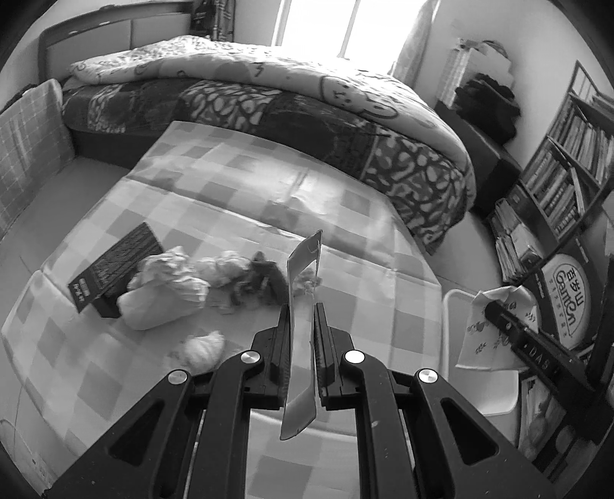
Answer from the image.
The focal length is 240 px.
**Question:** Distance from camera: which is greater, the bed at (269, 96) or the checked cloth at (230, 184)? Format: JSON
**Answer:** {"result": "bed"}

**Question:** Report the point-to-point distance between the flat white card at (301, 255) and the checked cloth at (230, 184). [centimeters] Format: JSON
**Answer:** {"result_cm": 29.7}

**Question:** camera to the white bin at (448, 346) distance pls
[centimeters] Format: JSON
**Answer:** {"result_cm": 28.7}

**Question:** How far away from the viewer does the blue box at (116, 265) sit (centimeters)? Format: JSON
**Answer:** {"result_cm": 22.5}

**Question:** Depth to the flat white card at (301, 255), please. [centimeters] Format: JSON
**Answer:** {"result_cm": 14.1}

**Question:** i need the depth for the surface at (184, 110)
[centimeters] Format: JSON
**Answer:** {"result_cm": 49.7}

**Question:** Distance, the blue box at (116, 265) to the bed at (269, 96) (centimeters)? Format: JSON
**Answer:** {"result_cm": 51.4}

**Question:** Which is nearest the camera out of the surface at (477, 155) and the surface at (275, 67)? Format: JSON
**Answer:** {"result": "surface at (275, 67)"}

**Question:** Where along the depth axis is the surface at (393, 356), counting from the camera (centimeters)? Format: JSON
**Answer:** {"result_cm": 27.0}

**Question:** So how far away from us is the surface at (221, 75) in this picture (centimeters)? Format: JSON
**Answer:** {"result_cm": 52.1}

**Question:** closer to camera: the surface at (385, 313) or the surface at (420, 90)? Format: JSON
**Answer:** {"result": "surface at (385, 313)"}

